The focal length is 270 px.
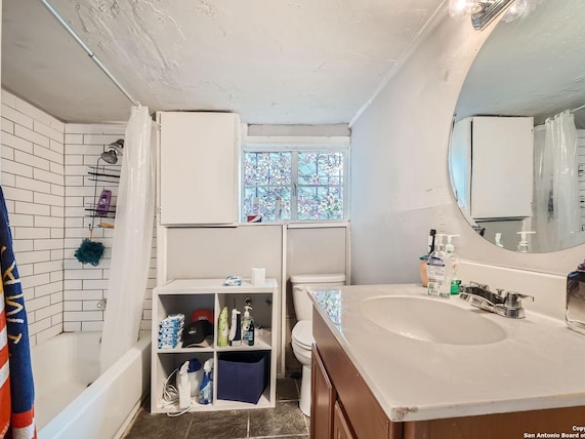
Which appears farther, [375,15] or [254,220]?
[254,220]

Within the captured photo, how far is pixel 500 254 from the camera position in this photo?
0.88 metres

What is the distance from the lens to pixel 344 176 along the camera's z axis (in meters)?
2.36

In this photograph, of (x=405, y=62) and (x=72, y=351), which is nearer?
(x=405, y=62)

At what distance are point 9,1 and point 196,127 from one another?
40.5 inches

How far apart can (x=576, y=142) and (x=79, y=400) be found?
81.4 inches

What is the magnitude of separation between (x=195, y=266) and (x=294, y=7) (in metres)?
1.77

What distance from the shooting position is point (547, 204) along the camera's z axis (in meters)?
0.73

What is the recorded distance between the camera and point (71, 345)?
207cm

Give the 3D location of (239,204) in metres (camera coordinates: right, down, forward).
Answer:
(-0.42, -0.12, 2.11)

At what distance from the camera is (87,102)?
1.85 metres

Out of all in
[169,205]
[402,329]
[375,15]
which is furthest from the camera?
[169,205]

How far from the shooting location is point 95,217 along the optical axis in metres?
2.15

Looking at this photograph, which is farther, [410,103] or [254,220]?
[254,220]

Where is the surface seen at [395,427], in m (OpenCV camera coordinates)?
(0.16, 0.32, 0.41)

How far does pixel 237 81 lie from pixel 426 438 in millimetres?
1751

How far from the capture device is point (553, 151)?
0.72m

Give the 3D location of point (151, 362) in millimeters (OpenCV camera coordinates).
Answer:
(-958, 968, 1825)

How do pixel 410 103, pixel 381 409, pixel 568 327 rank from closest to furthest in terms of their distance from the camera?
pixel 381 409 < pixel 568 327 < pixel 410 103

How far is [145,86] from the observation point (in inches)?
65.6

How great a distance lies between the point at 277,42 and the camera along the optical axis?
1.27 metres

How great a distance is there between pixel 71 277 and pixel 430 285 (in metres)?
2.56

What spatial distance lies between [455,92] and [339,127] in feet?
4.38
